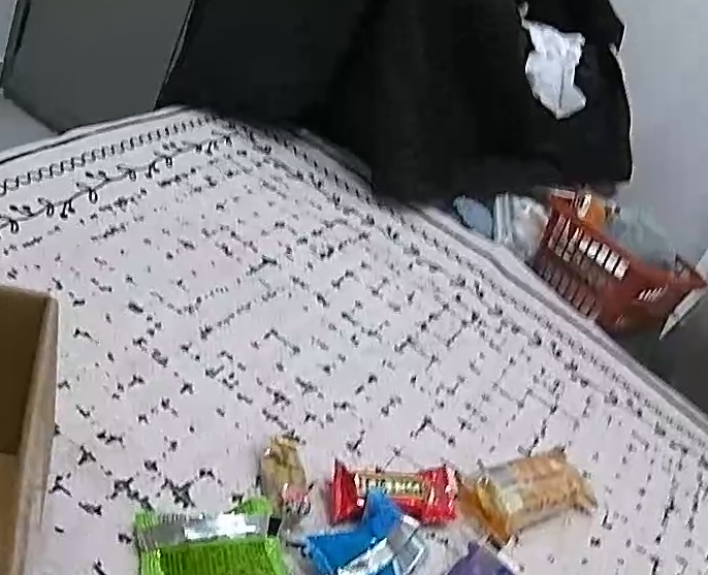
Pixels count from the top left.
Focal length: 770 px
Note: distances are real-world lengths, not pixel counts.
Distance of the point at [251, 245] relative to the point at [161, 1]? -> About 38.6 in, straight-line.
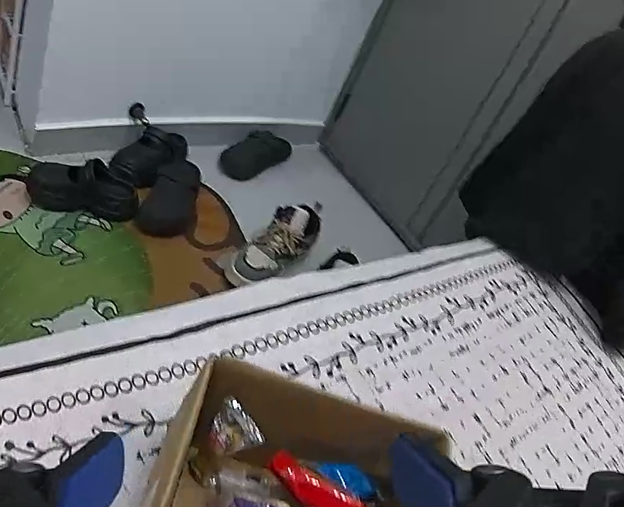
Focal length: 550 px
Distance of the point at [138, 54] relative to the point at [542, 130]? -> About 36.5 in, straight-line.
